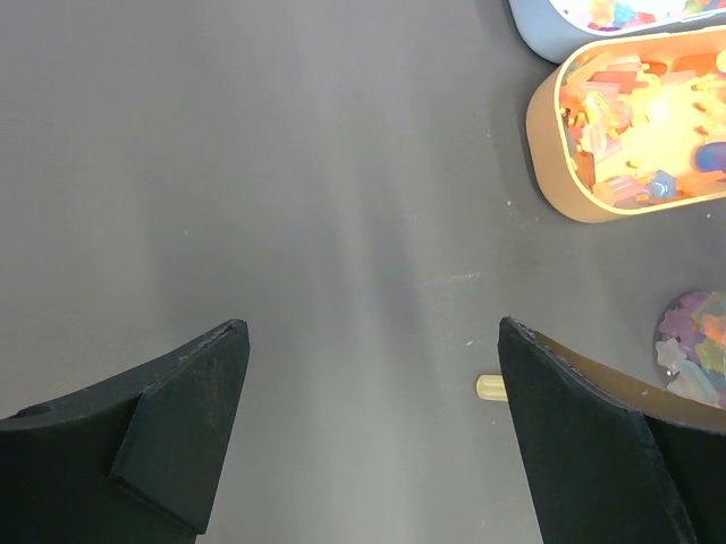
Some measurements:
Measured from the camera, the point at (368, 251) is 26.7 centimeters away.
distance from the point at (306, 355) to the point at (327, 508) is roughly 8.9 centimeters
The camera depth at the point at (258, 155) is 26.0 centimeters.
